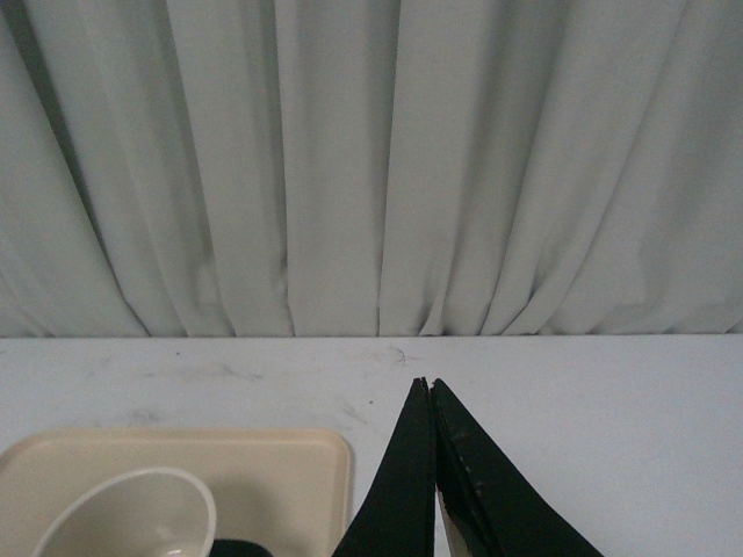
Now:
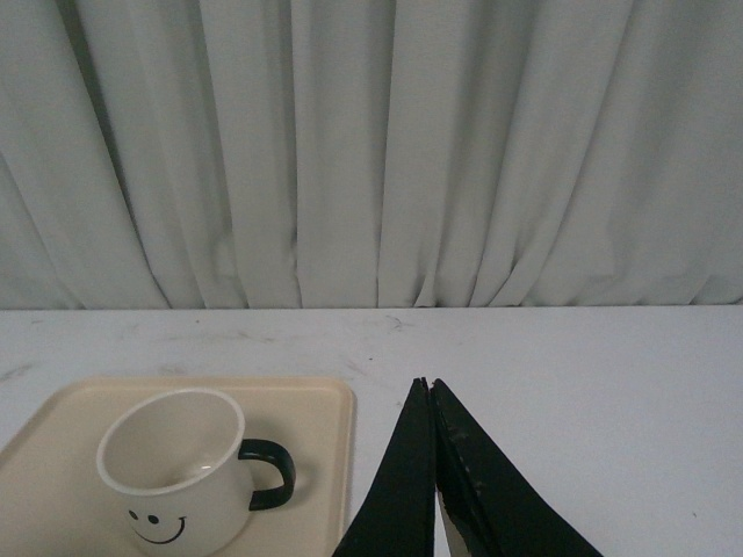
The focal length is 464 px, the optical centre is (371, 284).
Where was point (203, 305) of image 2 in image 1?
[185, 333]
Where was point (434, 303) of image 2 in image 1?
[442, 331]
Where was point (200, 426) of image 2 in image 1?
[166, 509]
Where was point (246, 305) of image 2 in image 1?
[233, 334]
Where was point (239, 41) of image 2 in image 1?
[214, 39]
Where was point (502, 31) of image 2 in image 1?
[527, 27]
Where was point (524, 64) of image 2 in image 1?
[552, 66]
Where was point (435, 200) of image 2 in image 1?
[446, 222]
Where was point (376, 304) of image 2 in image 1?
[377, 333]
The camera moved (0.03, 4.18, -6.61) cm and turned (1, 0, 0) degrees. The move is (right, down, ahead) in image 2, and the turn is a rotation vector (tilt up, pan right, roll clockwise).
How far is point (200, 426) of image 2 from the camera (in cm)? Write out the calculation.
Same point in image 1: (166, 509)
Lens distortion: small
Without the rotation = (166, 509) rotated by (-1, 0, 0) degrees = (164, 519)
Disparity in y = 519 - 426 = 93 px
Pixels from centre = 519 - 284 = 235 px
Depth = (focal length * move down - pixels from centre * move ahead) / disparity = (464 * 4.18 - 235 * (-6.61)) / 93 = (1939.52 - (-1553.35)) / 93 = 3492.87 / 93 = 37.6 cm
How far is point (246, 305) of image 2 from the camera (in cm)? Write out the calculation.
Same point in image 1: (233, 334)
Lens distortion: small
Without the rotation = (233, 334) rotated by (-1, 0, 0) degrees = (233, 342)
Disparity in y = 342 - 305 = 37 px
Pixels from centre = 342 - 284 = 58 px
Depth = (focal length * move down - pixels from centre * move ahead) / disparity = (464 * 4.18 - 58 * (-6.61)) / 37 = (1939.52 - (-383.38)) / 37 = 2322.9 / 37 = 62.8 cm
